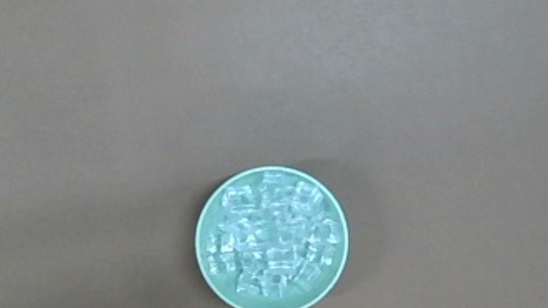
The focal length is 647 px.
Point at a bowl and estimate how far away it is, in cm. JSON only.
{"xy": [274, 244], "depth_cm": 58.2}
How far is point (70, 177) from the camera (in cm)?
60.7
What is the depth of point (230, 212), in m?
0.58
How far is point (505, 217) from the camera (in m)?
0.62
